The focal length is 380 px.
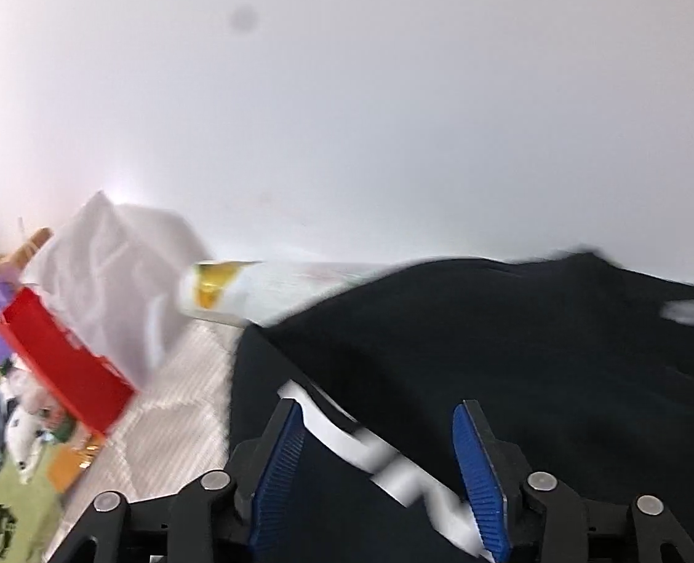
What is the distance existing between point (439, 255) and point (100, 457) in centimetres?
35.4

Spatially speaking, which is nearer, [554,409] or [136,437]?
[554,409]

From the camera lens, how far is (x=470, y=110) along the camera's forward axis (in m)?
0.21

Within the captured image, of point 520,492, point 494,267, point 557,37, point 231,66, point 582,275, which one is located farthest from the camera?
point 231,66

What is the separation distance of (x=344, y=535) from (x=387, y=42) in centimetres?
28.2

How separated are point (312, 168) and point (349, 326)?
5.12 inches

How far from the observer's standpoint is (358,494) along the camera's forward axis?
0.17 metres

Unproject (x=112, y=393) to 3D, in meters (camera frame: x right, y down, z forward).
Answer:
(-0.379, 0.169, 0.502)

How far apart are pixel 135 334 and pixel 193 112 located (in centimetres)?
26.7

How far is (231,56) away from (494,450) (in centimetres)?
30.4

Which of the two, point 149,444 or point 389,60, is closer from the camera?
point 389,60

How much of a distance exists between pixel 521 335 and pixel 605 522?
0.15 meters

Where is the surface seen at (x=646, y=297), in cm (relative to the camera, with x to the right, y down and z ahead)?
(18.2, 0.6, 17.9)

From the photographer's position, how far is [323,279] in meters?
0.30

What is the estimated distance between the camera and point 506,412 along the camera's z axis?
0.18 metres

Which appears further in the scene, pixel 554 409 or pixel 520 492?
pixel 554 409

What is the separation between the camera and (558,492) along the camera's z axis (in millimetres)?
64

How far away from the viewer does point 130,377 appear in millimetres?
423

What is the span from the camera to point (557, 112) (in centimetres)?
18.4

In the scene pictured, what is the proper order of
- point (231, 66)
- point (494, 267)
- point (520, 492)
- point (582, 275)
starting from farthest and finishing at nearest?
point (231, 66)
point (494, 267)
point (582, 275)
point (520, 492)

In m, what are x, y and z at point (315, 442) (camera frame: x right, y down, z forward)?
(-0.019, 0.088, 0.196)

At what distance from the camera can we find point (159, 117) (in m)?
0.32

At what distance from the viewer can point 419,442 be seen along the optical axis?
19.0 centimetres
